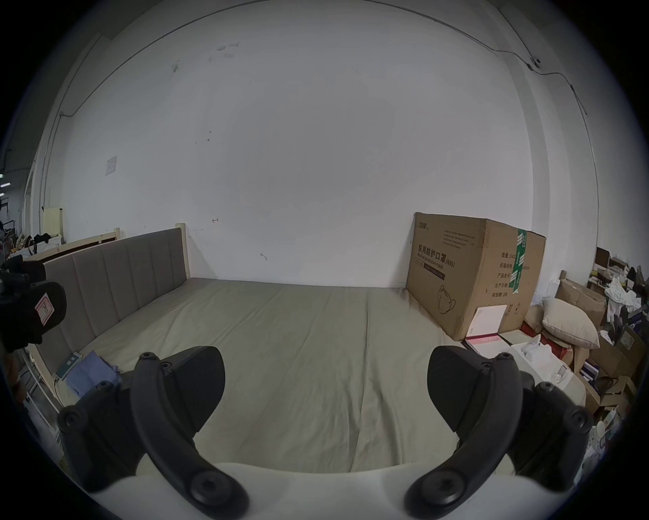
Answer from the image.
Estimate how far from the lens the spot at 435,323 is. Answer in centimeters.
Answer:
Close to 75.6 cm.
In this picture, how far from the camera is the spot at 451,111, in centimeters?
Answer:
I'd say 88.4 cm.
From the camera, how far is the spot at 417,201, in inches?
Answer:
The depth is 42.2 in.
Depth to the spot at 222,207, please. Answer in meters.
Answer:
Maybe 1.066 m.
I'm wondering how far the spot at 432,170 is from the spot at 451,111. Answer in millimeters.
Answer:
approx 527 mm
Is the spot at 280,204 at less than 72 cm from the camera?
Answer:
No.
